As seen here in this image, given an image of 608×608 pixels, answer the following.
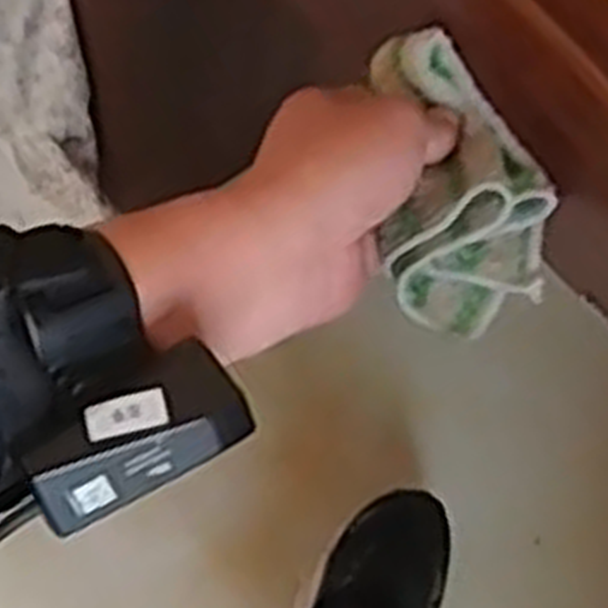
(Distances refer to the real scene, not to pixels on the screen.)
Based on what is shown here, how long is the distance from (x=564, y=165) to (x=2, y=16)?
0.486 m

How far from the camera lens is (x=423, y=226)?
51.5 centimetres

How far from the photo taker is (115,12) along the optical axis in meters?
0.881

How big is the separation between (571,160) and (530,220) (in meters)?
0.034

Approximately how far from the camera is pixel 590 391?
3.852 ft

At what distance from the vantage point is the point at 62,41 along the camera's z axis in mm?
903

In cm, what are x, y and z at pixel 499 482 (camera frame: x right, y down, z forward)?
(17.0, 15.7, 116.9)

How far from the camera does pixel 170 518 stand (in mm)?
1093

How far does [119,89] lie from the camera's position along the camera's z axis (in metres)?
0.925

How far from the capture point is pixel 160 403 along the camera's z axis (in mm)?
393

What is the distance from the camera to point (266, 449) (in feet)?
3.675

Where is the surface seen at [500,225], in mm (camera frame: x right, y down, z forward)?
(76, -31, 512)

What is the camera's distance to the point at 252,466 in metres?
1.107

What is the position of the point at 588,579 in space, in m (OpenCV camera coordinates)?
(0.236, 0.230, 1.118)

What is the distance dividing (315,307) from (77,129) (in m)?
0.533

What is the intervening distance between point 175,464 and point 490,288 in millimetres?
182
